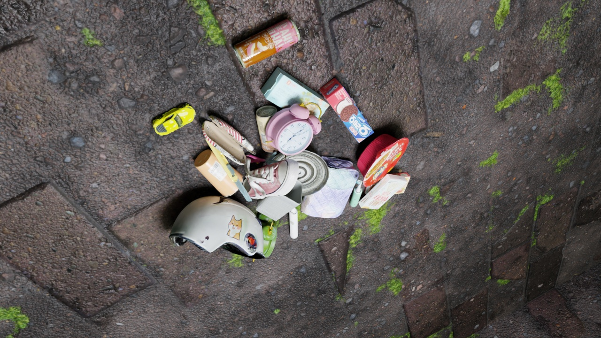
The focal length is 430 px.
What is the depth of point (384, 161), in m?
1.273
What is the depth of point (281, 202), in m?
1.197
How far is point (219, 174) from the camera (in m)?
1.102
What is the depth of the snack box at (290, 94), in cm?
110.3
